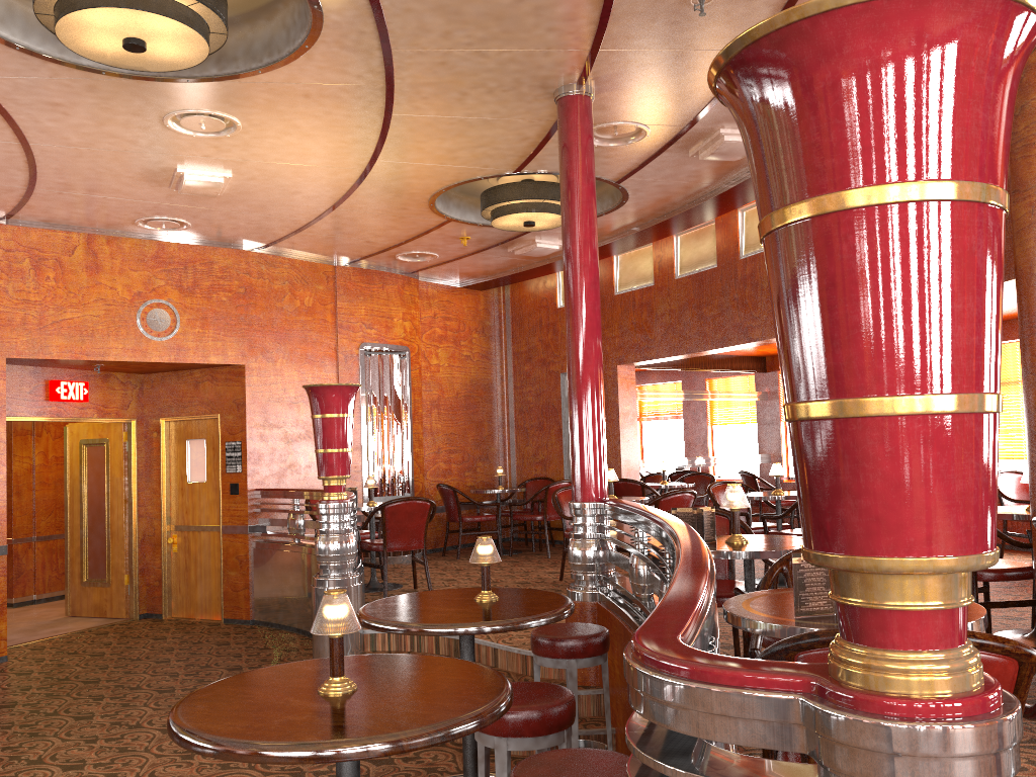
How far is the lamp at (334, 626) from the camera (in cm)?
229.8
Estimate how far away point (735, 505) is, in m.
3.85
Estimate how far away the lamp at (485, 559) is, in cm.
361.2
